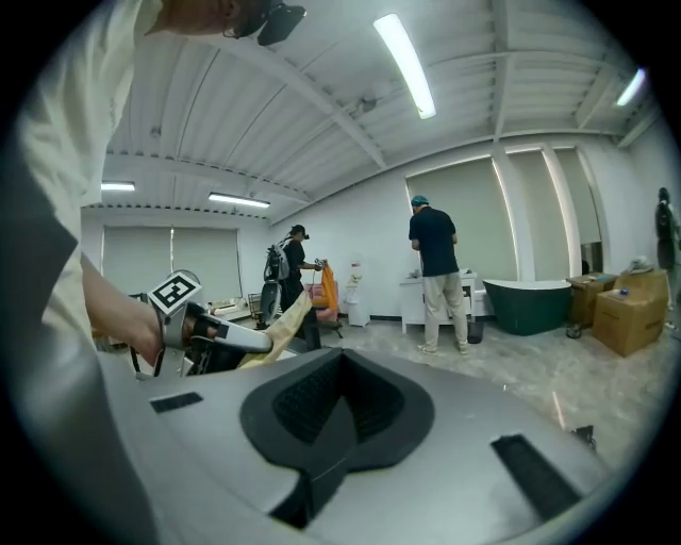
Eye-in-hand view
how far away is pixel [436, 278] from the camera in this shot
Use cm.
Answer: 144.6 centimeters
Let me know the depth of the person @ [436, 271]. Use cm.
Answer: 142.7 centimeters
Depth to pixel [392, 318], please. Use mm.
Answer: 2951 millimeters
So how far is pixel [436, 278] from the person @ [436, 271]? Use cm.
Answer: 6.9 centimeters
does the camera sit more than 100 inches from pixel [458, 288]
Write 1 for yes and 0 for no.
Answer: 0
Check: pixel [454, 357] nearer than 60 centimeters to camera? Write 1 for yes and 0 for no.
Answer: 0
